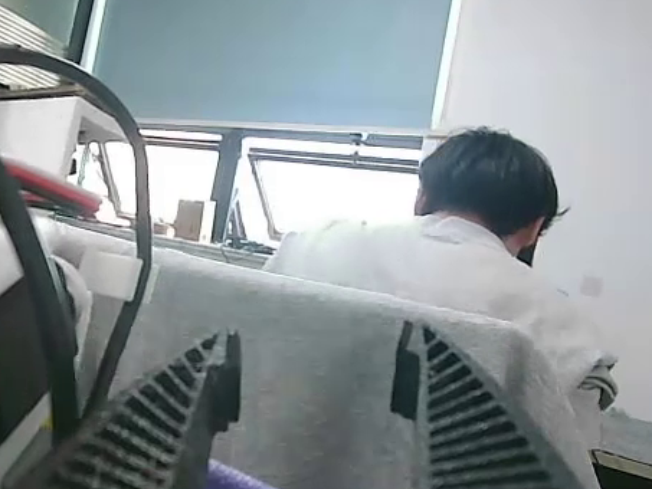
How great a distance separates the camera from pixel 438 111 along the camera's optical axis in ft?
7.391

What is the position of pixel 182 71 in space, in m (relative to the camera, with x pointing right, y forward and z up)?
(-0.640, 2.869, 0.772)

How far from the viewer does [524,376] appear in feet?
1.421

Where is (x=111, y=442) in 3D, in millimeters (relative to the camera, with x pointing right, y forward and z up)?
(-32, 98, -30)

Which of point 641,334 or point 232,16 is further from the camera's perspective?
point 232,16

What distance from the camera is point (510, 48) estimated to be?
216.7 centimetres

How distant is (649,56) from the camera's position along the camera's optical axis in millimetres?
1938

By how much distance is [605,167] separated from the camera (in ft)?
6.355

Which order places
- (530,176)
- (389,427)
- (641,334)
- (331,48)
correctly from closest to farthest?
(389,427) < (530,176) < (641,334) < (331,48)

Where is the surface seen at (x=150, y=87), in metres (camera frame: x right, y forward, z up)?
(-0.801, 2.944, 0.720)

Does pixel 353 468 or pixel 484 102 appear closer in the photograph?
pixel 353 468

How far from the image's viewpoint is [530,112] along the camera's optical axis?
6.846 ft

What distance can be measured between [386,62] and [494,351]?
2.074 m

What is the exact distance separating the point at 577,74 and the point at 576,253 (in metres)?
0.573

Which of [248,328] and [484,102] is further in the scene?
[484,102]

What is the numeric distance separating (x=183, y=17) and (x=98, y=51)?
537 mm

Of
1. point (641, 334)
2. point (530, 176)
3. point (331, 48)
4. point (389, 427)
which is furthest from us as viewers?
point (331, 48)

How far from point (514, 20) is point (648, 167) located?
0.675m

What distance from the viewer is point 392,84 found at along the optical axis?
92.53 inches

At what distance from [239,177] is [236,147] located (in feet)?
0.435

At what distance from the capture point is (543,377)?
1.434ft

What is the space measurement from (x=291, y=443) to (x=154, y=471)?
38.8cm

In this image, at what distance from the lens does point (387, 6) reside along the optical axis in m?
2.412
